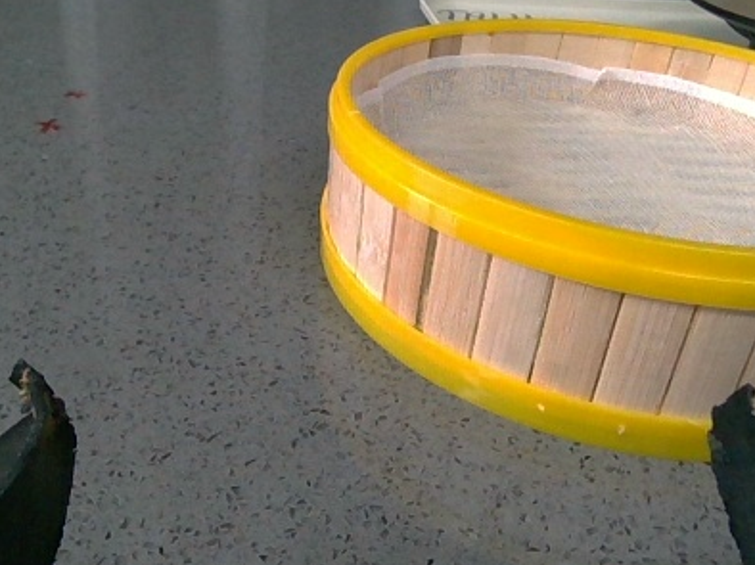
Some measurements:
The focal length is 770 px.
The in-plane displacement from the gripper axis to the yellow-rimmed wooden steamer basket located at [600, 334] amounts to 6.5 cm to the right and 4.9 cm down.
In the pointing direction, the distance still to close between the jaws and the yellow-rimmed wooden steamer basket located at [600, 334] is 8.7 cm.
